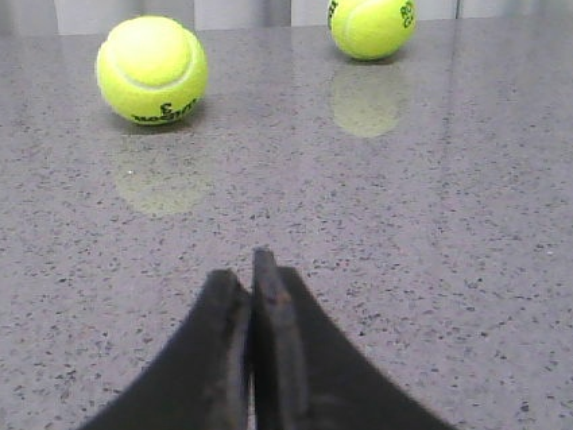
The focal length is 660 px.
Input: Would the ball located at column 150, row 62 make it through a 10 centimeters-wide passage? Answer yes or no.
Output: Yes.
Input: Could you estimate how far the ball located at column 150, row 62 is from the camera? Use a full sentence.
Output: The estimated depth of the ball located at column 150, row 62 from the camera is 40.5 centimeters.
